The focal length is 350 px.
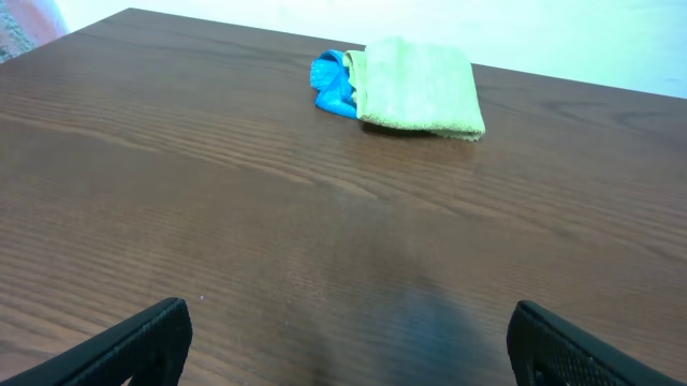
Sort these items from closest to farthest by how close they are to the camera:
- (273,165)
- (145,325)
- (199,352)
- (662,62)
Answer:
1. (145,325)
2. (199,352)
3. (273,165)
4. (662,62)

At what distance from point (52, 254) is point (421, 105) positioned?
13.83 inches

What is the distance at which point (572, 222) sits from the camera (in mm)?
321

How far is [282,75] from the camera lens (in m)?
0.488

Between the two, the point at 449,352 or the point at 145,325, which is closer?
the point at 145,325

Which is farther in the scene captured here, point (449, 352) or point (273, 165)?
point (273, 165)

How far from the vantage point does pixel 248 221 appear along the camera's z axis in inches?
11.65

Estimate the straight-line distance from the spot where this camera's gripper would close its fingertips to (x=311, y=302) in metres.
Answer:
0.160

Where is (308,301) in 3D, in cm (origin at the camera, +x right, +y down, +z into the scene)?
(-2.7, 7.7, 24.8)

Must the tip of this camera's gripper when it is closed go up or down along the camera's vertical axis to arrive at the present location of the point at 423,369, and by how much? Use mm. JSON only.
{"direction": "down", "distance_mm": 77}

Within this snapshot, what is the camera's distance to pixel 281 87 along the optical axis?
0.463 metres

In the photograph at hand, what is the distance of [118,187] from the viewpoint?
1.032 ft

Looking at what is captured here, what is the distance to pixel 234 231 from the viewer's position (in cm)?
28.8

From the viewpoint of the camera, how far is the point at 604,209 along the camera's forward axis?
337 mm

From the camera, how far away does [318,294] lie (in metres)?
0.252

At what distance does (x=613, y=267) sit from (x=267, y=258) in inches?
11.15

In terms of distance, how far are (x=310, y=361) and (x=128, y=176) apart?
0.802 feet

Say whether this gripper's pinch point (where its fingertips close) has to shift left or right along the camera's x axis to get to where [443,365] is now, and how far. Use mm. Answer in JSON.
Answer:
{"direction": "right", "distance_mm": 63}

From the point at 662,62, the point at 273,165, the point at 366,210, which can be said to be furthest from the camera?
the point at 662,62

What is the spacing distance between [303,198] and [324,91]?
0.163 m

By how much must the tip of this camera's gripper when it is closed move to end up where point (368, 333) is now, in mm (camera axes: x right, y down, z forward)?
(16, 60, 138)

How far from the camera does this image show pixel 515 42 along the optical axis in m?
0.540

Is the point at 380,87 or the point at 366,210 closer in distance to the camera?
the point at 366,210

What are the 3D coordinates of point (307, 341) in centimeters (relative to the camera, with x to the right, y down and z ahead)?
(-2.5, 9.7, 22.7)

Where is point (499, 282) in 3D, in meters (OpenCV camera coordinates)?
(0.119, 0.069, 0.269)

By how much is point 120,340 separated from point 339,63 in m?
0.384

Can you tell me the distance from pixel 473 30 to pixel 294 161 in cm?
38.5
